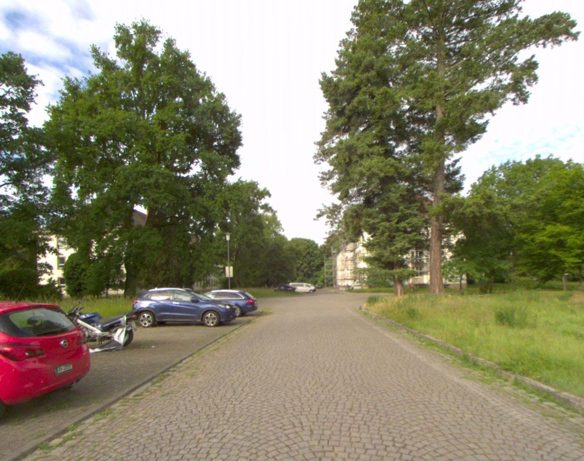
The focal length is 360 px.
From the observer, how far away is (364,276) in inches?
2603

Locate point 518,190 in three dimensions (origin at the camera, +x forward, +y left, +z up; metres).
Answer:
(43.26, -27.52, 4.64)

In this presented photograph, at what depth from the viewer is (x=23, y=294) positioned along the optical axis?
31.5 meters

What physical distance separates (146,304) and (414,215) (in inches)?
763

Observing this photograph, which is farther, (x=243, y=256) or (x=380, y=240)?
(x=243, y=256)

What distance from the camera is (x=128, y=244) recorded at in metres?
32.3

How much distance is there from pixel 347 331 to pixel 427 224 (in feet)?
62.8

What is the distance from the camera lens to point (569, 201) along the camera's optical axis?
3071 centimetres

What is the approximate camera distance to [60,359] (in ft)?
16.1

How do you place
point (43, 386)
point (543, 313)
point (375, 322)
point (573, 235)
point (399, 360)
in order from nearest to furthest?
point (43, 386), point (399, 360), point (543, 313), point (375, 322), point (573, 235)

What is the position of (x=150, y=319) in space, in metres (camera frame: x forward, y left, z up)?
(14.23, 5.61, -3.62)

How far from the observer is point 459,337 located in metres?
8.91

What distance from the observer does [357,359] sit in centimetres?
747

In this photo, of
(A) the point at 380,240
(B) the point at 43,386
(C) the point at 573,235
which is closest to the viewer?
(B) the point at 43,386

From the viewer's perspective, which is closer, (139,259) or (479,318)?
(479,318)

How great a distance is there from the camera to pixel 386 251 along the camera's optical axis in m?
26.1

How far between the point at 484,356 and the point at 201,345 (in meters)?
7.56

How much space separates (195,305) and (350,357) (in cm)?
837

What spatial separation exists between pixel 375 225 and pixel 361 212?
170 cm

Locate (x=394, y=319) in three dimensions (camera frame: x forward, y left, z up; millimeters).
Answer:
(14070, -4217, -3665)

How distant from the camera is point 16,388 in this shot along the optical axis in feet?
13.8

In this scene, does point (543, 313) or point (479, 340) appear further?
point (543, 313)

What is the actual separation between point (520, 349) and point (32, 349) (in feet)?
28.2
